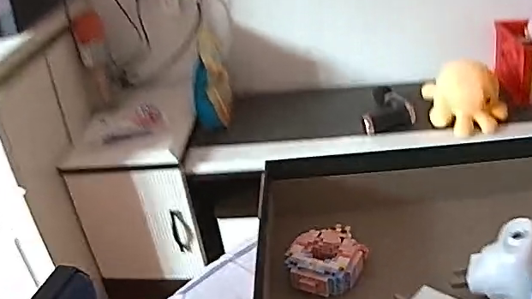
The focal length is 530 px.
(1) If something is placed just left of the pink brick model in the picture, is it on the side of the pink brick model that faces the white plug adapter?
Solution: no
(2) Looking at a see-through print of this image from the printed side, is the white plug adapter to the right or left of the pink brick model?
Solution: right
